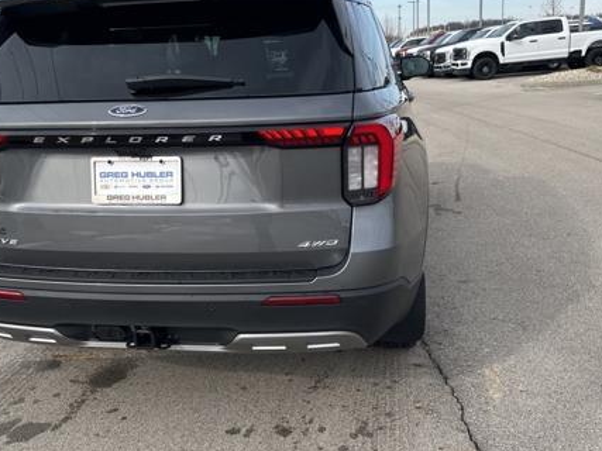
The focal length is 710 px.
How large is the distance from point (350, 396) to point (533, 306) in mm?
1605

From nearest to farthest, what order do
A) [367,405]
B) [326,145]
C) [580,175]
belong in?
1. [326,145]
2. [367,405]
3. [580,175]

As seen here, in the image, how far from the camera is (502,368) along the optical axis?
3.58m

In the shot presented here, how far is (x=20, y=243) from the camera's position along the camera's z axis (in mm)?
2791

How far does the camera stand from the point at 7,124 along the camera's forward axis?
2.71m

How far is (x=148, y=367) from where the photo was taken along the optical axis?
146 inches

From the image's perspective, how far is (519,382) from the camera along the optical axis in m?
3.43

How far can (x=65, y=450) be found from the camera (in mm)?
2936

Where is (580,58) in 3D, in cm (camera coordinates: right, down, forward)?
(1074, -643, 2796)

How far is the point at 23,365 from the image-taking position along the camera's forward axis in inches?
148

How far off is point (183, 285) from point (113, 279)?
0.29m

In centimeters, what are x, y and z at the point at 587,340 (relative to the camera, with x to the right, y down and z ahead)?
(154, 62, 388)

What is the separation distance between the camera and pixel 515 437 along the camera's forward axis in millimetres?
2956

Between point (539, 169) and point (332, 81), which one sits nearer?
point (332, 81)

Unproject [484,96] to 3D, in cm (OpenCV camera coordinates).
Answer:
(521, -367, 2052)

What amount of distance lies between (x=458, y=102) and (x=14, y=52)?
56.9ft

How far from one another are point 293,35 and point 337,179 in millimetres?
614

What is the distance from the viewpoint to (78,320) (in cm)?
276

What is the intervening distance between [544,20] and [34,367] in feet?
91.0

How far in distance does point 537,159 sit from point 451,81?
67.7 feet

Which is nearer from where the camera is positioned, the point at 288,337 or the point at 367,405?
the point at 288,337

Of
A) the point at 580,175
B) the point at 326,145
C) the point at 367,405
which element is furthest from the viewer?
the point at 580,175
